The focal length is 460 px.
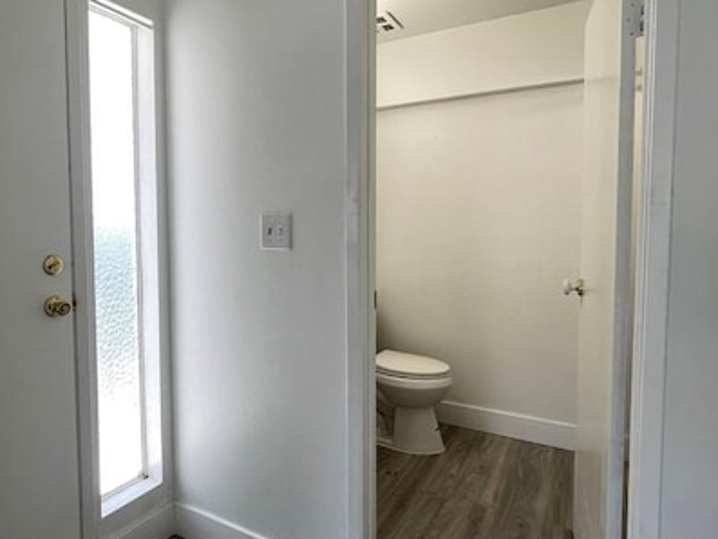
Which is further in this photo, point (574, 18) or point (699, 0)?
point (574, 18)

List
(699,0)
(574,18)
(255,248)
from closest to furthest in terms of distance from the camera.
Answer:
(699,0) < (255,248) < (574,18)

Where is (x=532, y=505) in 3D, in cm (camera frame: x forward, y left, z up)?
(221, -74, -103)

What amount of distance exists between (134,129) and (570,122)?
7.18ft

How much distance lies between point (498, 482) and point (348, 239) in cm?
163

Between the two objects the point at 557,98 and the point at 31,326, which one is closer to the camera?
the point at 31,326

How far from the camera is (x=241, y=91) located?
61.2 inches

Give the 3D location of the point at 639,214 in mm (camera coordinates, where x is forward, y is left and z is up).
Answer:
(1168, -647, 135)

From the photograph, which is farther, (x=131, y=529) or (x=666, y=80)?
(x=131, y=529)

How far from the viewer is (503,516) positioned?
6.96 feet

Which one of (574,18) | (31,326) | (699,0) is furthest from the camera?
(574,18)

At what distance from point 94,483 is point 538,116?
8.80ft

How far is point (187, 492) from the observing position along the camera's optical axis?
186cm

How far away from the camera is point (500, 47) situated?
103 inches

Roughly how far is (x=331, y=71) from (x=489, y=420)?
2309mm

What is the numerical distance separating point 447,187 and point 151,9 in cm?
190

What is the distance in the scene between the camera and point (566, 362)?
107 inches

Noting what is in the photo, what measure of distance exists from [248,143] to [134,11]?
2.15 ft

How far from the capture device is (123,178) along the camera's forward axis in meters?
1.65

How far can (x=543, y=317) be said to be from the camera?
2758 millimetres

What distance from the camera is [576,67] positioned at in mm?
2478

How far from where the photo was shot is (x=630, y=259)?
1.22 m

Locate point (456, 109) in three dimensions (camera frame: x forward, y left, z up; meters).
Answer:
(2.83, -0.57, 0.97)
